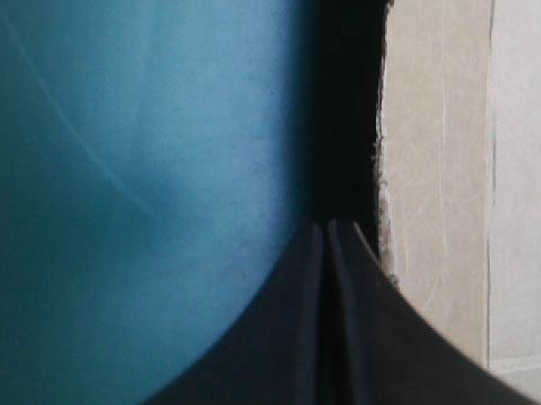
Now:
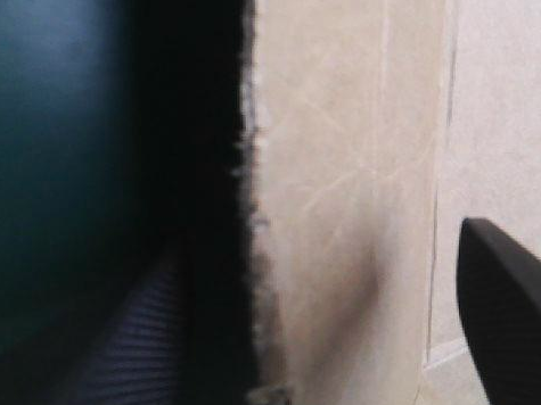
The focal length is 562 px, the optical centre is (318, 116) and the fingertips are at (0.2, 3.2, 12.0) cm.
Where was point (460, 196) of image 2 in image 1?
[505, 244]
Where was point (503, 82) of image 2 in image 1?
[533, 169]
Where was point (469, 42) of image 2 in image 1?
[504, 138]
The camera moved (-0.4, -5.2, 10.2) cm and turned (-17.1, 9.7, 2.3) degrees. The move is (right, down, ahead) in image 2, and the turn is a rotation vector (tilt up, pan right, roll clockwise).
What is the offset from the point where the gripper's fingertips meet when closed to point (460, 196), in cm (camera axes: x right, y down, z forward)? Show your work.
Match in image 1: (505, 244)
Lens distortion: small
Corrected for the turn = (505, 244) rotated by (17.1, -9.7, -2.3) degrees = (402, 67)
Disparity in y = 67 − 196 = -129 px
Pixels from centre = 67 − 116 = -49 px
Depth = (focal length × move down − pixels from centre × move ahead) ÷ disparity = (562 × (-5.2) − (-49) × 10.2) ÷ (-129) = (-2922.4 − (-499.8)) ÷ (-129) = -2422.6 ÷ (-129) = 18.8 cm
Right of the camera = (x − centre x) × depth ÷ focal length = (460 − 318) × 18.8 ÷ 562 = 4.8 cm
Down from the camera = (y − centre y) × depth ÷ focal length = (196 − 116) × 18.8 ÷ 562 = 2.7 cm
Offset = (right, down, depth) − fingertips = (4.8, 2.7, 18.8) − (0.2, 3.2, 12.0) = (4.6, -0.5, 6.8) cm
Would closing now pinch that exact spot? no
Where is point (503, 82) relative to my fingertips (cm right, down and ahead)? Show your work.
Match in image 1: (533, 169)
Lens distortion: small
Corrected for the turn = (533, 169) rotated by (17.1, -9.7, -2.3) degrees = (430, -6)
Disparity in y = -6 − 82 = -88 px
Pixels from centre = -6 − 116 = -122 px
Depth = (focal length × move down − pixels from centre × move ahead) ÷ disparity = (562 × (-5.2) − (-122) × 10.2) ÷ (-88) = (-2922.4 − (-1244.4)) ÷ (-88) = -1678 ÷ (-88) = 19.1 cm
Right of the camera = (x − centre x) × depth ÷ focal length = (503 − 318) × 19.1 ÷ 562 = 6.3 cm
Down from the camera = (y − centre y) × depth ÷ focal length = (82 − 116) × 19.1 ÷ 562 = -1.2 cm
Offset = (right, down, depth) − fingertips = (6.3, -1.2, 19.1) − (0.2, 3.2, 12.0) = (6.1, -4.4, 7.1) cm
Would closing now pinch that exact spot? no
